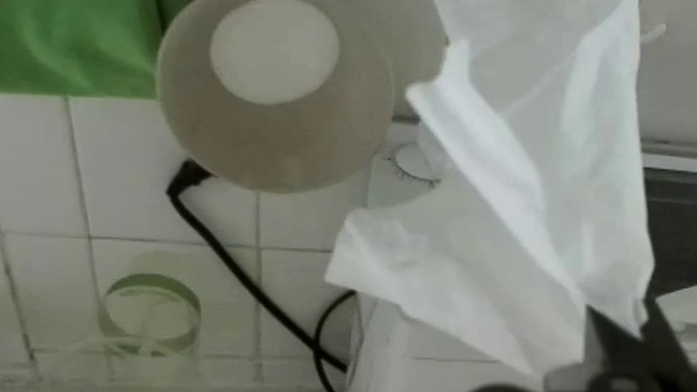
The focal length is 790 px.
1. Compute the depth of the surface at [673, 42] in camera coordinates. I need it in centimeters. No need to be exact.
48 cm
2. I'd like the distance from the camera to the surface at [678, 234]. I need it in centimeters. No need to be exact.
42 cm
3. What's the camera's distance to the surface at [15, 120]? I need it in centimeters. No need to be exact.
52 cm
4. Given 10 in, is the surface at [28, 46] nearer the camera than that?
No
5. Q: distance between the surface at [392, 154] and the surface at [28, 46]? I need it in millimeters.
208 mm
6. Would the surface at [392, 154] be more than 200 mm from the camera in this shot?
Yes
